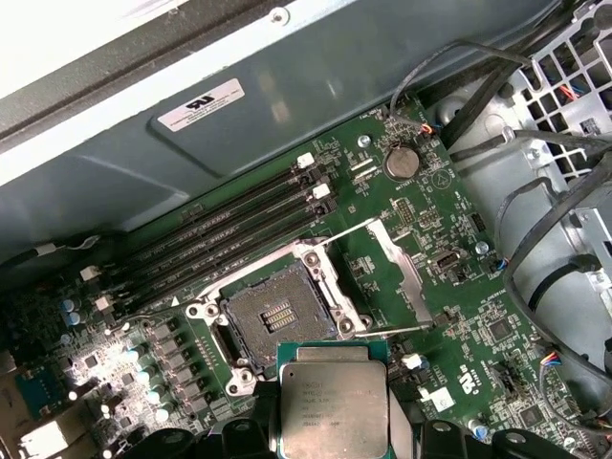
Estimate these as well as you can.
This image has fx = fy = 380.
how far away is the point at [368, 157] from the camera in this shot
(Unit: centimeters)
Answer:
Around 24.0 centimeters
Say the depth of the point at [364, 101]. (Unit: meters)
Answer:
Around 0.228 meters
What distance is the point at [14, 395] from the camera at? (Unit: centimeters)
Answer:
Around 22.5 centimeters
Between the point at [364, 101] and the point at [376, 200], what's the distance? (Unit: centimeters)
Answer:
Around 6.1 centimeters
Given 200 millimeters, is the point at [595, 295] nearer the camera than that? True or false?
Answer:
False
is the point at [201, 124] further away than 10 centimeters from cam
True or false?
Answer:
True
